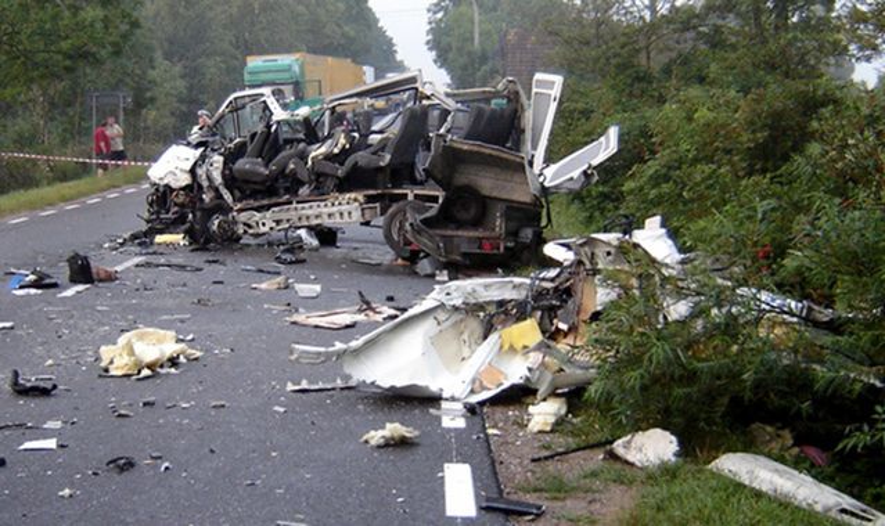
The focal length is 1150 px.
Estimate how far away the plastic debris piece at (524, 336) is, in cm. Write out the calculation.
Endpoints: (500, 343), (541, 330)
Physical size ≈ 28.5 cm
Size in pixels = √((541 - 500)² + (343 - 330)²) = 43 px
Depth = focal length · physical size / size in pixels = 1150 · 28.5 / 43 = 762.2 cm
